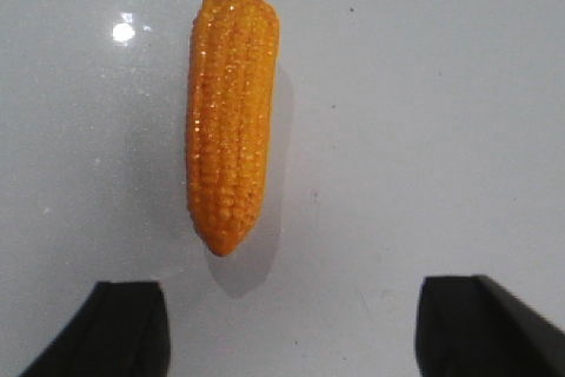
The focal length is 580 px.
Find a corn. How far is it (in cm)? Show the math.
Location: (237, 26)
Edges: (187, 118), (269, 126)
Apparent span = √((269 - 187)² + (126 - 118)²) = 82 px
Physical span ≈ 4.0 cm
Distance = focal length · physical span / apparent span = 580 · 4.0 / 82 = 28.3 cm
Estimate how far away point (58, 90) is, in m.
0.319
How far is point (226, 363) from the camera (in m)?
0.282
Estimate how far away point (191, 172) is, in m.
0.278
